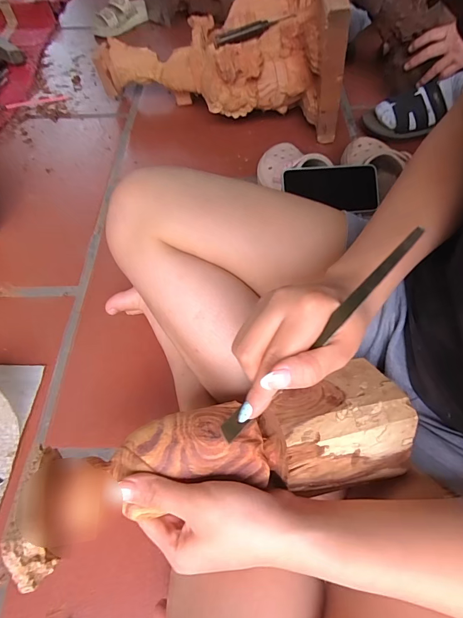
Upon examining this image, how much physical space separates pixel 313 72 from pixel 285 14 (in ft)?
0.529

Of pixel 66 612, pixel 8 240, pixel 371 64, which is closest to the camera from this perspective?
pixel 66 612

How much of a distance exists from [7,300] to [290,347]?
529mm

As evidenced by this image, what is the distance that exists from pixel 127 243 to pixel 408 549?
34.0 centimetres

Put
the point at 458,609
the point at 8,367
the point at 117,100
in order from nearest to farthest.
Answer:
the point at 458,609
the point at 8,367
the point at 117,100

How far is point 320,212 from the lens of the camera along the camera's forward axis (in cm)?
39.1

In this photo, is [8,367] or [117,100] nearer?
[8,367]

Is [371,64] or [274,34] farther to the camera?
[371,64]

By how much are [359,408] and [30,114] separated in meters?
1.017

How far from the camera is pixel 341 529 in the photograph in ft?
0.710

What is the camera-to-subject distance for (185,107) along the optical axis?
0.834m

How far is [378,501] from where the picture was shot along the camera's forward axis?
243 mm

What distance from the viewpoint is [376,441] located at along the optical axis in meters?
0.261

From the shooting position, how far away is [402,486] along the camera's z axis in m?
0.285

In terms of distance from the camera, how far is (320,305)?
21.8cm

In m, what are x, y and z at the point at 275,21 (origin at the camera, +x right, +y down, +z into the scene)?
(0.092, -0.598, 0.699)

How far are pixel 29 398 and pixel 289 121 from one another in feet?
2.496

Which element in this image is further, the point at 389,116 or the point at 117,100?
the point at 117,100

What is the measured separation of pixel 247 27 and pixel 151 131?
289mm

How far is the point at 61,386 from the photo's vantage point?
47.0cm

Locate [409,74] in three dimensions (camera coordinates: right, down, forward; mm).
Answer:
(377, -496, 711)

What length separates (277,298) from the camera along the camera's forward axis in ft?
0.760

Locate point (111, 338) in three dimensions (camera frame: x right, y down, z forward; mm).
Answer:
(-177, 44, 495)
